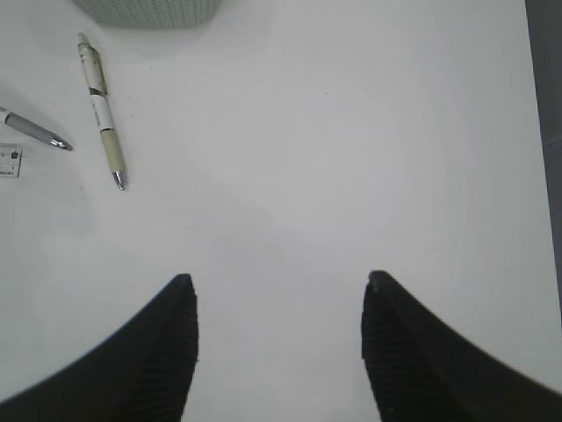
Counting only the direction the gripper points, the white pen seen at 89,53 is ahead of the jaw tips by 12.4 in.
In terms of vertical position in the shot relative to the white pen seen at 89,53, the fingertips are further down.
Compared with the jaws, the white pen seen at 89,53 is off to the left.
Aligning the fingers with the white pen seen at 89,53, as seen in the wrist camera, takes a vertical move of 1.0 in up.
